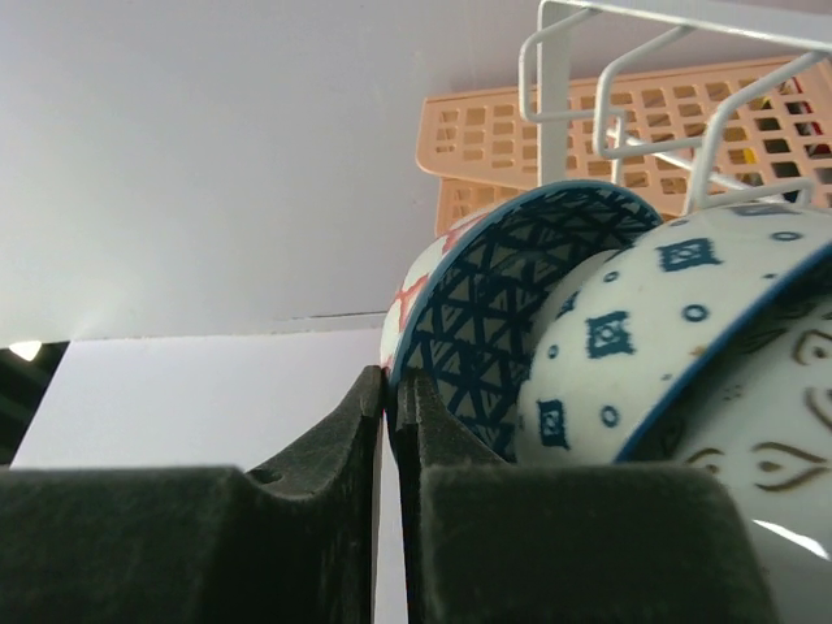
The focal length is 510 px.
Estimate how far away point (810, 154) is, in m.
0.305
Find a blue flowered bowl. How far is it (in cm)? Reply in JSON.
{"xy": [666, 302], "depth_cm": 9.9}
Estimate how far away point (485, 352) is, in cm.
18.2
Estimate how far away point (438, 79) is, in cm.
40.0
